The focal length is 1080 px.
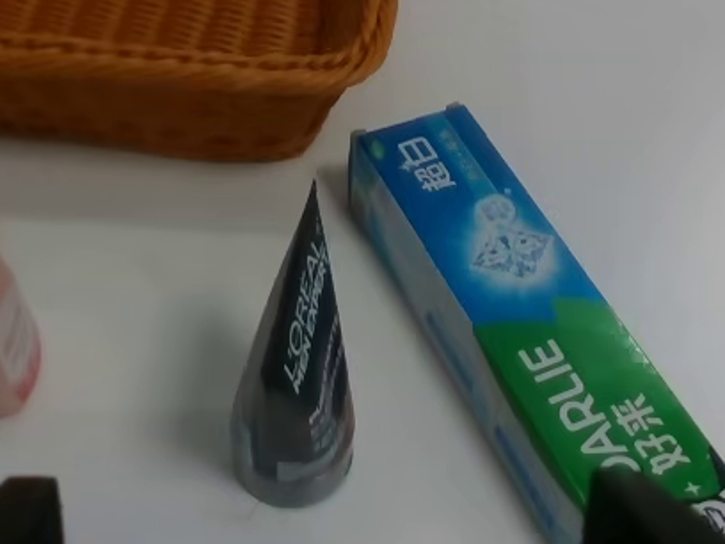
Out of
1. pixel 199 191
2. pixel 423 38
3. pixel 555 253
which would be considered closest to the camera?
pixel 555 253

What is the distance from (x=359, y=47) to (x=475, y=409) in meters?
0.16

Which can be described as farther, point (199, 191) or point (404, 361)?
point (199, 191)

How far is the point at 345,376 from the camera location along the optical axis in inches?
15.68

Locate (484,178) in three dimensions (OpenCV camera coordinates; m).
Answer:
(0.052, -0.040, 0.471)

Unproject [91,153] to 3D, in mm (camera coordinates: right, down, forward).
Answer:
(-133, -58, 525)

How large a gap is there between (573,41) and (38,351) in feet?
1.08

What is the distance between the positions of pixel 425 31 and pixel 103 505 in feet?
1.02

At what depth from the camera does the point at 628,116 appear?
0.56m

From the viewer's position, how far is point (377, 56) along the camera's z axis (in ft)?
1.48

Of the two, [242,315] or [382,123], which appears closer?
[242,315]

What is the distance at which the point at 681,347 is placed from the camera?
480 millimetres

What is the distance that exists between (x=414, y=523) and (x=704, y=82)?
29.6 centimetres

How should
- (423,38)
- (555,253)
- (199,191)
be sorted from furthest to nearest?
(423,38), (199,191), (555,253)

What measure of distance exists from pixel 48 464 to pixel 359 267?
0.16 m

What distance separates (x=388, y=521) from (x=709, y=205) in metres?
0.23

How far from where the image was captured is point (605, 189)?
1.743ft

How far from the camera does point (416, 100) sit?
0.56 m

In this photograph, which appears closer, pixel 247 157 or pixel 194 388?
pixel 194 388

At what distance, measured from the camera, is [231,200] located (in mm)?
513

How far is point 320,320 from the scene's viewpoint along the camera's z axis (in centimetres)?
36.0

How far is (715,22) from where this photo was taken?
60.9 centimetres

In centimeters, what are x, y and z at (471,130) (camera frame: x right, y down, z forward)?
(4.9, -6.3, 48.6)
